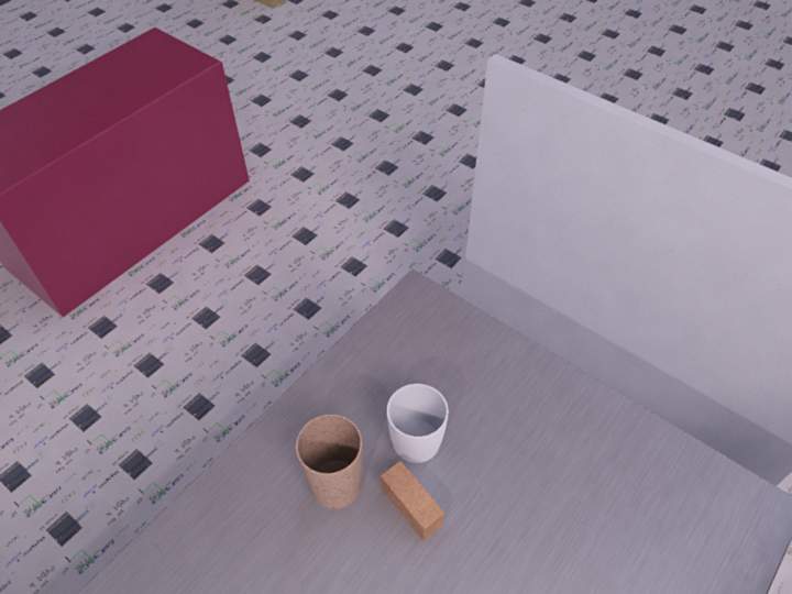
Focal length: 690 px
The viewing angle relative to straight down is 38 deg.
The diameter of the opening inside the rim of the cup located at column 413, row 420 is 0.075 metres.
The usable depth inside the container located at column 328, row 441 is 0.115 metres.
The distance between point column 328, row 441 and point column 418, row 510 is 0.145 metres.
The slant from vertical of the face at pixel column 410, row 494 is 90 deg.
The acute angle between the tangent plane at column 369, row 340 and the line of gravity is 90 deg.
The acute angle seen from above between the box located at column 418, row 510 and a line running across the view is 52 deg.
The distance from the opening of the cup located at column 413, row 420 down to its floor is 0.084 metres.
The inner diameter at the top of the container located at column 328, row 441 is 0.075 metres.
